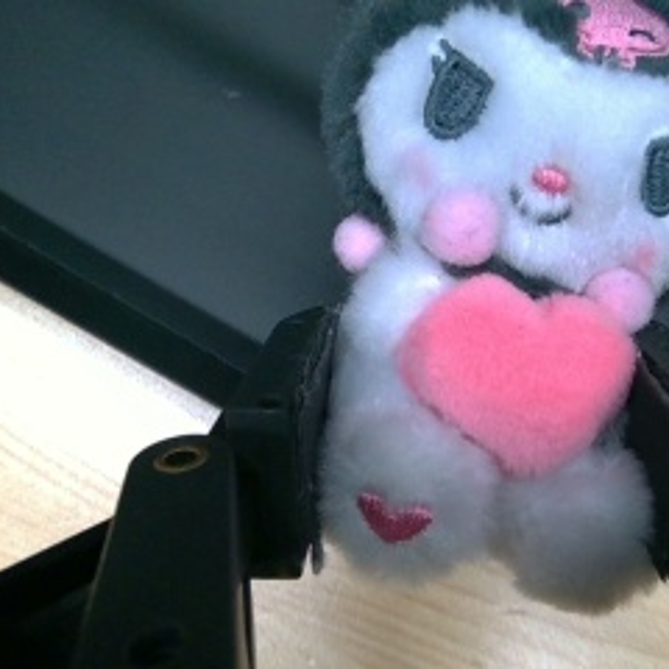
Query: Tell me the width of the pink heart at <519, 366> in the real world. Use a full sentence.
Result: The span of the pink heart at <519, 366> from edge to edge is 2.6 cm.
Query: Checking: how far is the plush toy at <542, 124> from my camera right now? Use a full sentence.
Result: In camera coordinates, the plush toy at <542, 124> has a depth of 7.1 cm.
Query: Can you measure the plush toy at <542, 124> to the pink heart at <519, 366>? Use a full sentence.
Result: Taking depth into account, the plush toy at <542, 124> and the pink heart at <519, 366> are 2.9 cm apart.
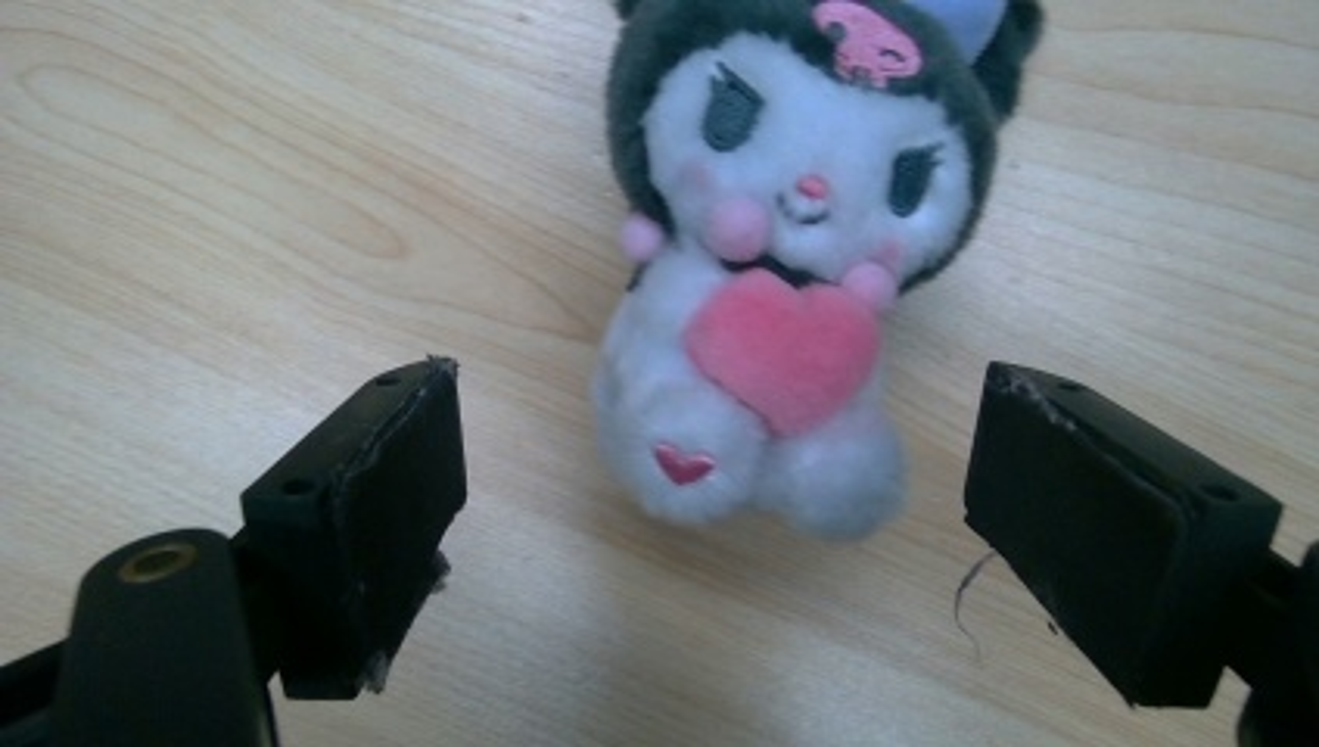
Query: Checking: how far is the pink heart at <782, 340> from my camera right now? Use a full sentence.
Result: In camera coordinates, the pink heart at <782, 340> has a depth of 10.2 cm.
Query: Can you measure the plush toy at <807, 116> to the pink heart at <782, 340>? Use a full sentence.
Result: Taking depth into account, the plush toy at <807, 116> and the pink heart at <782, 340> are 3.5 cm apart.
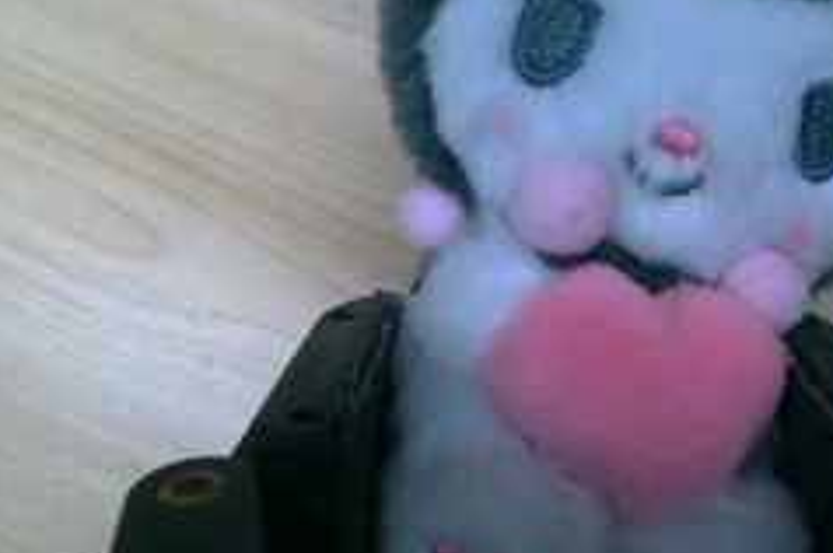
Query: Checking: how far is the plush toy at <670, 71> from my camera right now? Use a full sentence.
Result: In camera coordinates, the plush toy at <670, 71> has a depth of 7.3 cm.
Query: Can you measure the plush toy at <670, 71> to the pink heart at <635, 379>? Use a full sentence.
Result: Taking depth into account, the plush toy at <670, 71> and the pink heart at <635, 379> are 3.0 cm apart.
